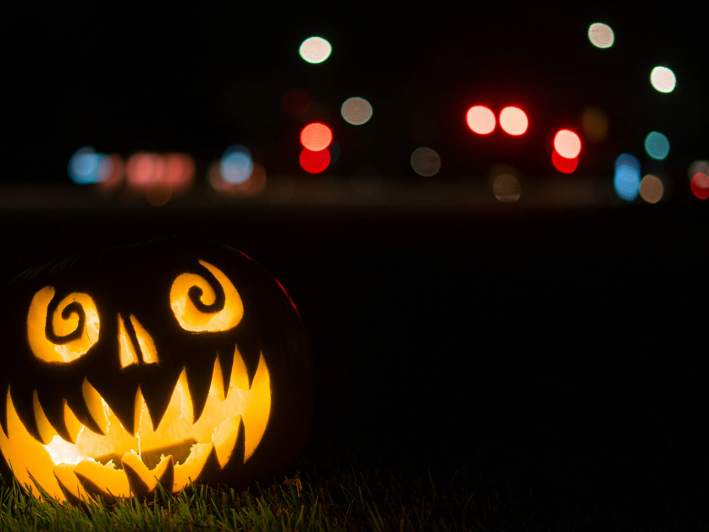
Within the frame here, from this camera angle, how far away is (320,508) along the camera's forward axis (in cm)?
236

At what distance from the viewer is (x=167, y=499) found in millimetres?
2437

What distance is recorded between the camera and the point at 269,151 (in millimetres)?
40482

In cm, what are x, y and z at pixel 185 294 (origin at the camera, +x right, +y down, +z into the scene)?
(-50, 8, 255)

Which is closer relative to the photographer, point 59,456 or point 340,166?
point 59,456

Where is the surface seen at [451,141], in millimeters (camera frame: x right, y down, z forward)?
(3645, -4687, 32676)

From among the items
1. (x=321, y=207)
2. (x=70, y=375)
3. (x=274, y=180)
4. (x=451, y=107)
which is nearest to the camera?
(x=70, y=375)

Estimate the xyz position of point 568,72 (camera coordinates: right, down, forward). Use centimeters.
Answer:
(497, -449, 2011)

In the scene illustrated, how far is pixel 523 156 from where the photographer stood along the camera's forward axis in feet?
73.6

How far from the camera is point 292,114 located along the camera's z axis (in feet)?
130

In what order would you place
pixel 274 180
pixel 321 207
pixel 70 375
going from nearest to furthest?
pixel 70 375 → pixel 321 207 → pixel 274 180

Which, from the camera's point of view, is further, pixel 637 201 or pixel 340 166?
pixel 340 166

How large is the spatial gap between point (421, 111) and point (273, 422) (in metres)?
29.6

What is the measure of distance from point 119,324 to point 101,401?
0.22 metres

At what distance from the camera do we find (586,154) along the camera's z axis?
903 inches

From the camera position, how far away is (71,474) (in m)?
2.47

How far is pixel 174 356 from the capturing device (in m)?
2.43

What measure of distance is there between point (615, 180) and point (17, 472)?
23.3m

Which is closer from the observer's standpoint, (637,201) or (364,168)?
(637,201)

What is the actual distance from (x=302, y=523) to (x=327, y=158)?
44.0 meters

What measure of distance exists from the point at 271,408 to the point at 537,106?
18.8m

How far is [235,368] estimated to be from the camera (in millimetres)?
2537

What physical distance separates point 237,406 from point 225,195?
2534cm
